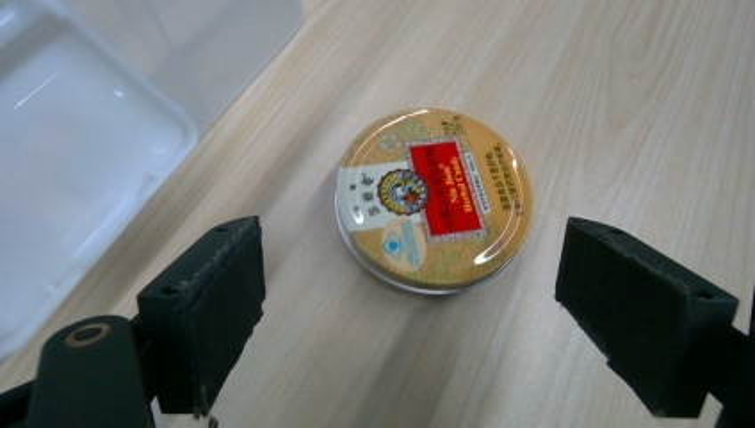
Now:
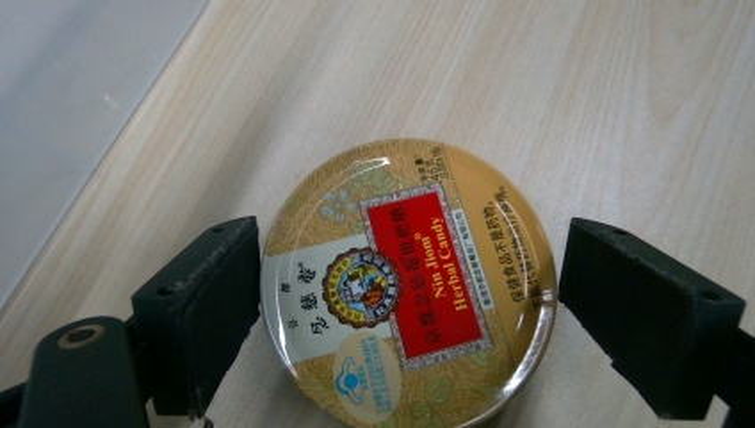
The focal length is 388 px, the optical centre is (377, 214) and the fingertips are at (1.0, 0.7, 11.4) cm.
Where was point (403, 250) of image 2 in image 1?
[431, 173]
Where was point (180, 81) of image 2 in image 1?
[277, 74]
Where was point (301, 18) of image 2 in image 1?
[364, 42]
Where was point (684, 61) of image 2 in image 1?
[632, 93]
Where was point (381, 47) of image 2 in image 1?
[419, 64]
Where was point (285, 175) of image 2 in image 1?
[348, 136]
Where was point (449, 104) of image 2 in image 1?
[465, 105]
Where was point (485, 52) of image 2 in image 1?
[491, 74]
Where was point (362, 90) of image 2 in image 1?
[404, 90]
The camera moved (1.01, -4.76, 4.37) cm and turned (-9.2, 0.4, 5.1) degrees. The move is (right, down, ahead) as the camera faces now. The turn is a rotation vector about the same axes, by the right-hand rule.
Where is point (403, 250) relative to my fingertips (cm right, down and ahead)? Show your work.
In image 1: (431, 173)
Lens distortion: small
With the camera's turn undone = (431, 173) rotated by (9.2, -0.4, -5.1) degrees = (423, 104)
Parallax in y = 104 - 250 = -146 px
Pixels from centre = 104 - 214 = -110 px
Depth = (focal length * move down - pixels from centre * move ahead) / parallax = (388 * (-4.76) - (-110) * 4.37) / (-146) = (-1846.88 - (-480.7)) / (-146) = -1366.18 / (-146) = 9.4 cm
Right of the camera = (x - centre x) * depth / focal length = (403 - 377) * 9.4 / 388 = 0.6 cm
Down from the camera = (y - centre y) * depth / focal length = (250 - 214) * 9.4 / 388 = 0.9 cm
From the fingertips = (right, down, depth) - fingertips = (0.6, 0.9, 9.4) - (1.0, 0.7, 11.4) = (-0.4, 0.2, -2.0) cm
Between the fingers? yes
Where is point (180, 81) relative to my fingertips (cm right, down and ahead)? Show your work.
In image 1: (277, 74)
Lens distortion: small
With the camera's turn undone = (277, 74) rotated by (9.2, -0.4, -5.1) degrees = (251, 9)
Parallax in y = 9 - 81 = -72 px
Pixels from centre = 9 - 214 = -205 px
Depth = (focal length * move down - pixels from centre * move ahead) / parallax = (388 * (-4.76) - (-205) * 4.37) / (-72) = (-1846.88 - (-895.85)) / (-72) = -951.03 / (-72) = 13.2 cm
Right of the camera = (x - centre x) * depth / focal length = (180 - 377) * 13.2 / 388 = -6.7 cm
Down from the camera = (y - centre y) * depth / focal length = (81 - 214) * 13.2 / 388 = -4.5 cm
From the fingertips = (right, down, depth) - fingertips = (-6.7, -4.5, 13.2) - (1.0, 0.7, 11.4) = (-7.7, -5.2, 1.8) cm
Between the fingers? no
